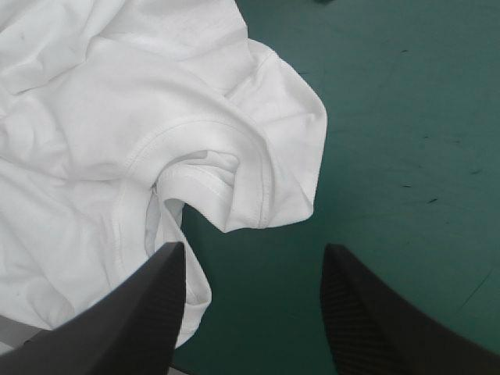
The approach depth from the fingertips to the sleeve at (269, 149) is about 129 millimetres.
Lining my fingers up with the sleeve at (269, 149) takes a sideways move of 11 millimetres to the right.
